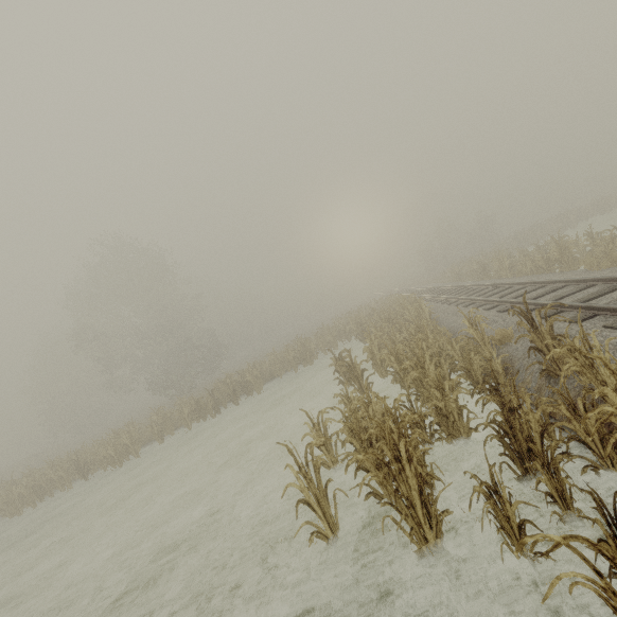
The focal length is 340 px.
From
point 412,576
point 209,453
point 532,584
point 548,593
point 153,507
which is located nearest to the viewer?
point 548,593

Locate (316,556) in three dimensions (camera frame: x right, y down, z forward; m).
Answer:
(0.12, 4.06, 5.45)

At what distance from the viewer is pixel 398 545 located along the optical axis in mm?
4989

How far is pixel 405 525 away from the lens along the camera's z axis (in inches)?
209

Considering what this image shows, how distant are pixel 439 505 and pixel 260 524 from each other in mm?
3781

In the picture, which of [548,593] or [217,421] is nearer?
[548,593]

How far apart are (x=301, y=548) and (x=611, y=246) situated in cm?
1406

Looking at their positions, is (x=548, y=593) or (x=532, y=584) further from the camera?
(x=532, y=584)

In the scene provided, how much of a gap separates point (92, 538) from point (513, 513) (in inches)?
478

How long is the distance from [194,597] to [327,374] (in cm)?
1312

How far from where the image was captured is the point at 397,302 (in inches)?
852

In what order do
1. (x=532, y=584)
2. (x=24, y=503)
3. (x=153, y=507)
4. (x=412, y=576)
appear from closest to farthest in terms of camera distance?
(x=532, y=584), (x=412, y=576), (x=153, y=507), (x=24, y=503)

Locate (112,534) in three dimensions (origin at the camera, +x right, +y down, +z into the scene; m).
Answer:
(-5.86, 6.78, 9.75)

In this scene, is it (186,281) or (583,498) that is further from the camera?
(186,281)

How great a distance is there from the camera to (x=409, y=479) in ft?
14.4

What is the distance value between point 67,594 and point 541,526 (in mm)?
9937

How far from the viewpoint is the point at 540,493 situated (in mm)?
4813

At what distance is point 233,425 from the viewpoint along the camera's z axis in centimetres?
1638

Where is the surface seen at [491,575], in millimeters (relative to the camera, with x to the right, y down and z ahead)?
(2143, 3151, 3999)

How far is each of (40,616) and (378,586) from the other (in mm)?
7954

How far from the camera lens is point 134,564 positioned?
757cm
